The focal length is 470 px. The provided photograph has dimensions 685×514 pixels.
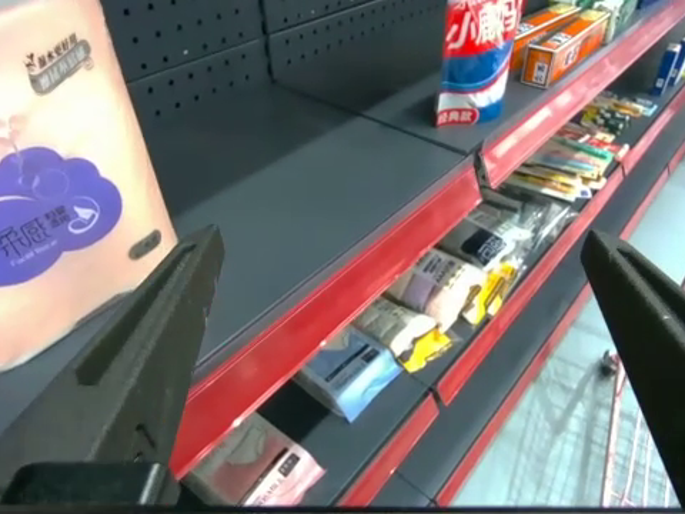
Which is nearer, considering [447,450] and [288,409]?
[288,409]

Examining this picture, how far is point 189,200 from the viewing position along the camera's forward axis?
0.422 meters

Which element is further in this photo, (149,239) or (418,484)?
(418,484)

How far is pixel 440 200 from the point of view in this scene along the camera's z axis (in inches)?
16.36

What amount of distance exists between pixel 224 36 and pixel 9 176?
0.379 m

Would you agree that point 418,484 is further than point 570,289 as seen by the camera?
No

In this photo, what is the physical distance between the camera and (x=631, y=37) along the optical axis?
700 mm

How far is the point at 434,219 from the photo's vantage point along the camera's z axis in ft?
1.358

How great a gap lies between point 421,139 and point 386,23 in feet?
1.190

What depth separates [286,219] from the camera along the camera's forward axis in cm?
39.0

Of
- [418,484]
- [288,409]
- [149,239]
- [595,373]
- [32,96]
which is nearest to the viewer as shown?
[32,96]

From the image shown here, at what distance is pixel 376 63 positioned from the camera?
0.649m

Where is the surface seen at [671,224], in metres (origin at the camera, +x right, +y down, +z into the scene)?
(1.282, -0.125, 1.745)

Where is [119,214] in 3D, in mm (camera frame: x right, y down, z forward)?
(-139, -26, 301)

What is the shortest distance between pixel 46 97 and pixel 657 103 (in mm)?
1643

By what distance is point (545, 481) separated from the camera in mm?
1099

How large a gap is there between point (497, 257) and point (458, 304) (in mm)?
110

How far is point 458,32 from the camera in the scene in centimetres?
41.7

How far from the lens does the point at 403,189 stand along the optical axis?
1.344 ft

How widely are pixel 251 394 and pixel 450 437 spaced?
0.867m

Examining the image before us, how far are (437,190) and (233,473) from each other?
1.502 feet

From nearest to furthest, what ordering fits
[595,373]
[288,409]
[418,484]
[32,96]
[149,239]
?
[32,96]
[149,239]
[288,409]
[418,484]
[595,373]

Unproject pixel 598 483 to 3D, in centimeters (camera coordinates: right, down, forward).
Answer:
(62.8, 55.4, 109.8)
